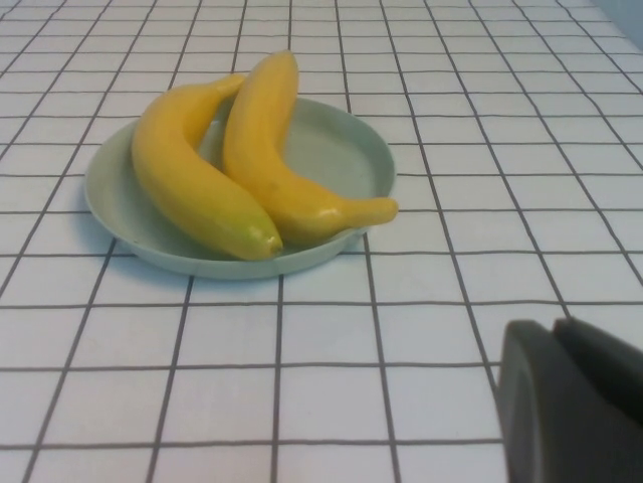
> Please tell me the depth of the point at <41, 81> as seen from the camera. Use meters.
Its depth is about 0.535 meters.
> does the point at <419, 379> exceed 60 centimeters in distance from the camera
no
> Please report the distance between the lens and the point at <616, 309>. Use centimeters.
32.8 centimeters.
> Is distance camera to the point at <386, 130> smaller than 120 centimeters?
yes
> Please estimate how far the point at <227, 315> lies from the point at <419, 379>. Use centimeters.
Straight line: 10.5 centimeters.
